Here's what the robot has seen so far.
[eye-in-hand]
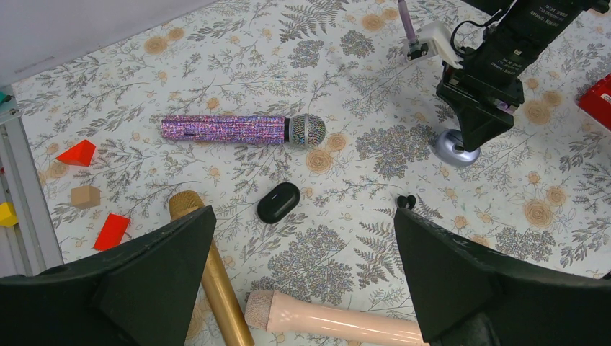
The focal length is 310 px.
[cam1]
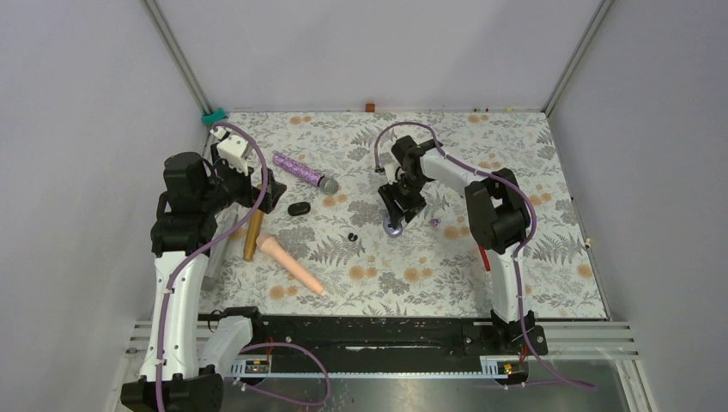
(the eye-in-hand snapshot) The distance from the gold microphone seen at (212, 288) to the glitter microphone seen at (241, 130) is 215 millimeters.
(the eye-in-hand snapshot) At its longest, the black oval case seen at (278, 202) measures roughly 67 millimeters.
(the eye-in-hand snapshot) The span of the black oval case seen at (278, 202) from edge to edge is 38 millimeters.
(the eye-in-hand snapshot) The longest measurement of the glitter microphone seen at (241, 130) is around 236 millimeters.
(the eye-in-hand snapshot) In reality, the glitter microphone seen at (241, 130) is 38 millimeters wide.
